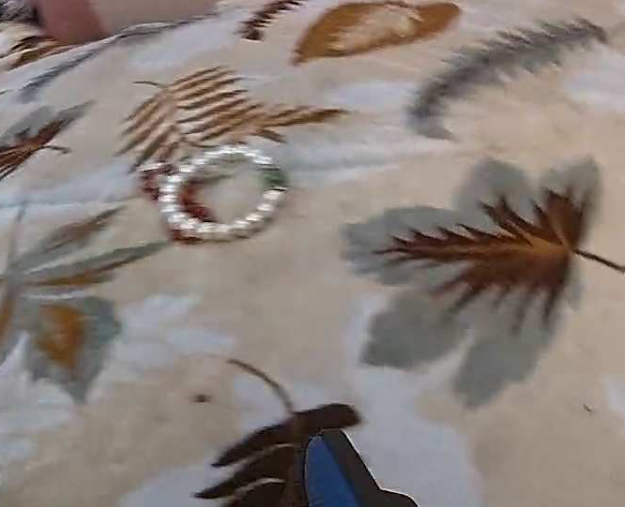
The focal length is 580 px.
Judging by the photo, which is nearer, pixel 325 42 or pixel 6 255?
pixel 6 255

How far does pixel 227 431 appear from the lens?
0.721ft

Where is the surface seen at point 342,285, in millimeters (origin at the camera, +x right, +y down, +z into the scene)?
(14, 15, 269)

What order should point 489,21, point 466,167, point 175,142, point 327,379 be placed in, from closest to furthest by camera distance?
1. point 327,379
2. point 466,167
3. point 175,142
4. point 489,21

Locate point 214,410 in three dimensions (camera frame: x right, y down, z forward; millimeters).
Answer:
(-39, 64, 228)

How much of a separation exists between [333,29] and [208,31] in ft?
0.44

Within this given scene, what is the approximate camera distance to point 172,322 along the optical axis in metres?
0.27

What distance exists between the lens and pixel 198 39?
20.22 inches

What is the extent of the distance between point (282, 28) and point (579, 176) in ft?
1.00

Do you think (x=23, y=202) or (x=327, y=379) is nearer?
(x=327, y=379)

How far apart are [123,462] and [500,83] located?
0.33 m

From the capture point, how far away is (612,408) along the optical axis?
200mm

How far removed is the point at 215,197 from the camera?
0.33 m

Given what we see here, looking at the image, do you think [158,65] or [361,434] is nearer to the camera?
[361,434]

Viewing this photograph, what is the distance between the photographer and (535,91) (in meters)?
0.36

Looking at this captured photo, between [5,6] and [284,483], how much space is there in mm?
740

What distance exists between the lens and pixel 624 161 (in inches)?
11.57

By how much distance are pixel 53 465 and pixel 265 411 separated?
0.09 meters

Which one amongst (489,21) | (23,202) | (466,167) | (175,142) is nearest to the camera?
(466,167)

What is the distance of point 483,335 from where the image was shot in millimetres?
237

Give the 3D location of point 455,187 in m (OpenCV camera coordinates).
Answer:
(0.079, -0.035, 0.308)

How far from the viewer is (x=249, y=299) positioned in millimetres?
272

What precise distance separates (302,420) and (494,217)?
0.476 ft
